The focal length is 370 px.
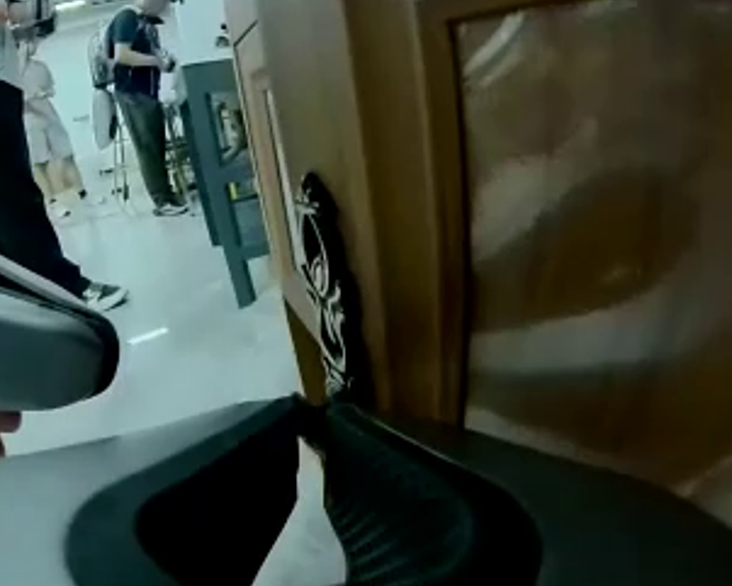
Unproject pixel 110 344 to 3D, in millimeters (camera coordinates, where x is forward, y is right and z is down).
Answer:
(94, -74, 18)

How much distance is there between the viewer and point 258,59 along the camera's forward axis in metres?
0.25

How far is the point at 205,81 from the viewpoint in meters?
0.81

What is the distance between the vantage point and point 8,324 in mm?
66

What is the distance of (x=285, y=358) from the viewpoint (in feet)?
3.02

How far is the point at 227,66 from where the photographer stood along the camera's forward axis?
31.89 inches

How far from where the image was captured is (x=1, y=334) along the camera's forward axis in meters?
0.07

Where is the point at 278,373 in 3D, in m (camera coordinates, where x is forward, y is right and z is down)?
(0.879, -0.209, 0.199)

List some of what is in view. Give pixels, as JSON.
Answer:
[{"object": "handle", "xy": [319, 275]}]

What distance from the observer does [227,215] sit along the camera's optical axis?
1.00 m

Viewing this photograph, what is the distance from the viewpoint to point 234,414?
10.1 cm
